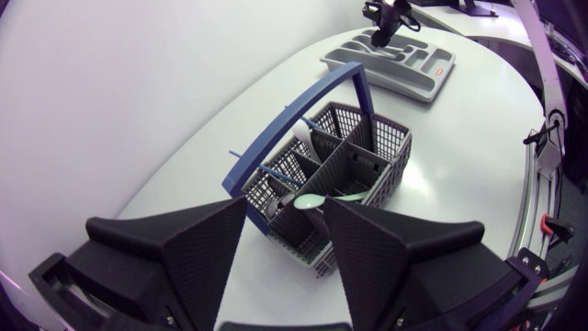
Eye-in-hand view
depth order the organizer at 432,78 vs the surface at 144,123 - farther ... The surface at 144,123
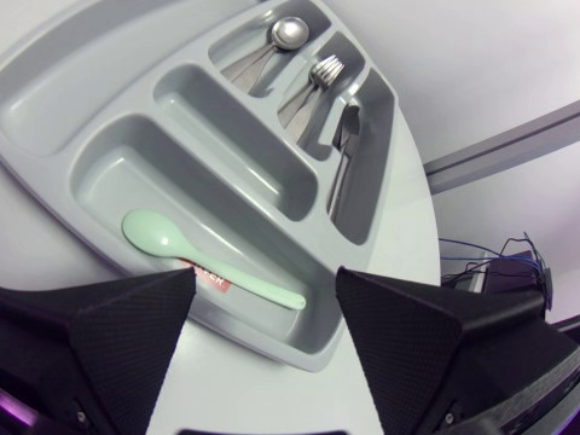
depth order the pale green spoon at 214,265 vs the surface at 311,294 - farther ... The surface at 311,294
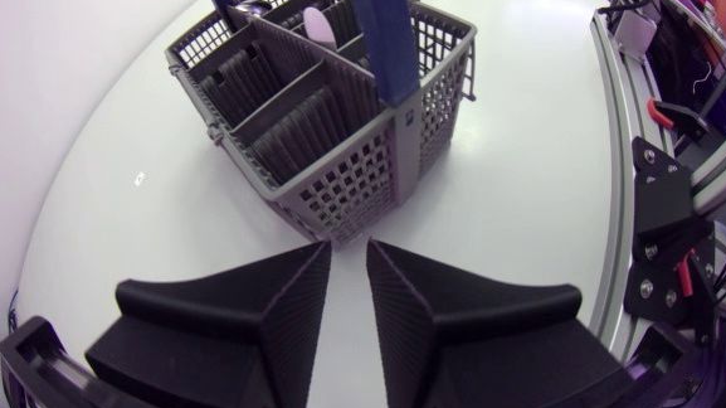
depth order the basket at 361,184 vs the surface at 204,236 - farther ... The surface at 204,236
